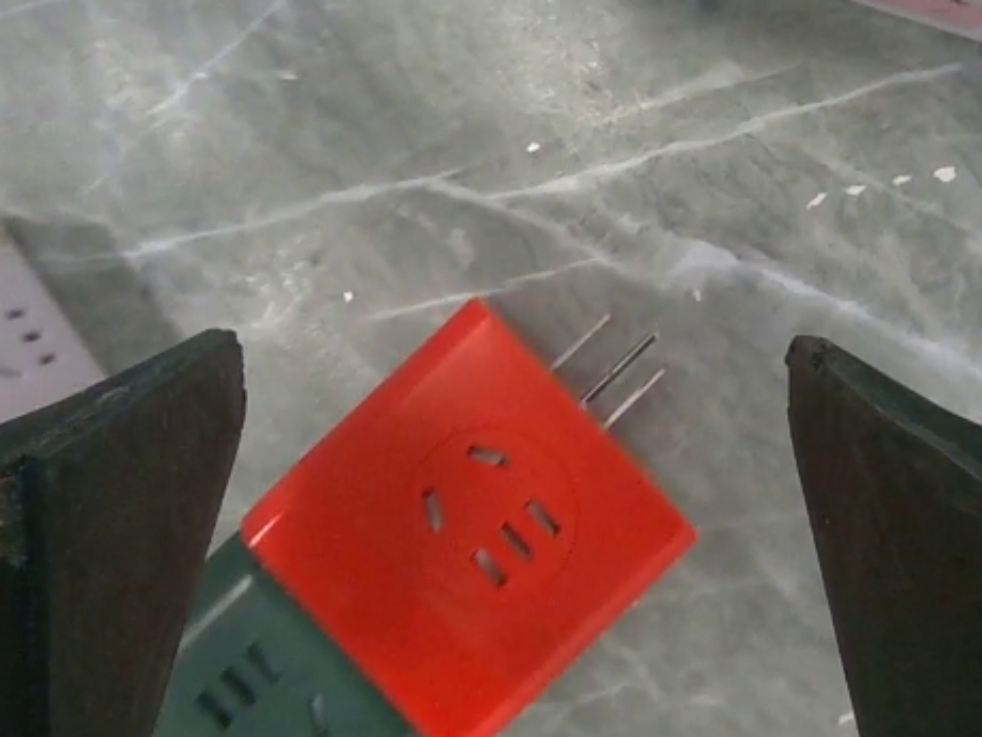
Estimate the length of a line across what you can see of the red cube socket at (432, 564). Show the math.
True size: about 6.1 cm
Opposite edges: (344, 649), (590, 415)
Size in pixels = sqrt((590 - 344)^2 + (649 - 415)^2) = 340 px
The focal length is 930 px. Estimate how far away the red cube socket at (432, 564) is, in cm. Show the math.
Distance from the camera = focal length * true size / size in pixels = 930 * 6.1 / 340 = 16.7 cm
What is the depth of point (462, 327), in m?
0.166
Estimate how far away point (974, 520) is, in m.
0.083
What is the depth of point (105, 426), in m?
0.103
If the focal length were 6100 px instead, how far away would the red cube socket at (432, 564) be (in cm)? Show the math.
Distance from the camera = focal length * true size / size in pixels = 6100 * 6.1 / 340 = 109.4 cm
